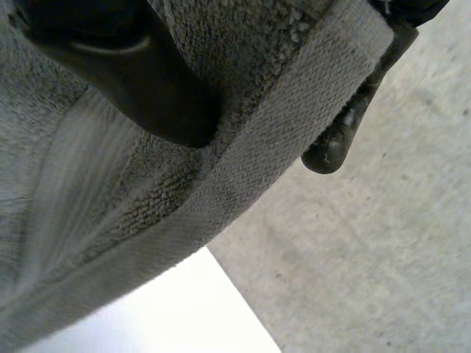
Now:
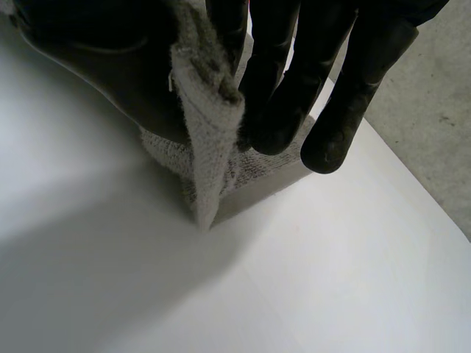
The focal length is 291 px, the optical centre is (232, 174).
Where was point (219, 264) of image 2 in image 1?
out of view
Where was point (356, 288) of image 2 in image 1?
out of view
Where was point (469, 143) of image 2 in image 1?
[296, 298]
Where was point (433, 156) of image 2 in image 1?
[273, 306]
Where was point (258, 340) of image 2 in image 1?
out of view
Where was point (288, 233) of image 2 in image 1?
out of view
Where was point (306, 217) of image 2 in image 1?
out of view
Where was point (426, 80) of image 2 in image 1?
[263, 242]
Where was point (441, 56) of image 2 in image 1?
[272, 226]
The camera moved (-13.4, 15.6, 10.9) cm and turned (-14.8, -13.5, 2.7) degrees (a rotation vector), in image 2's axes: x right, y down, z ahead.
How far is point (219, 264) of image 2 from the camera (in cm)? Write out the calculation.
Match in image 1: out of view, so can't triangulate
Estimated depth ≈ 17.6 cm
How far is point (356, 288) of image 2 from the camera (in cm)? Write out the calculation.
Match in image 1: out of view, so can't triangulate
Estimated depth ≈ 24.1 cm
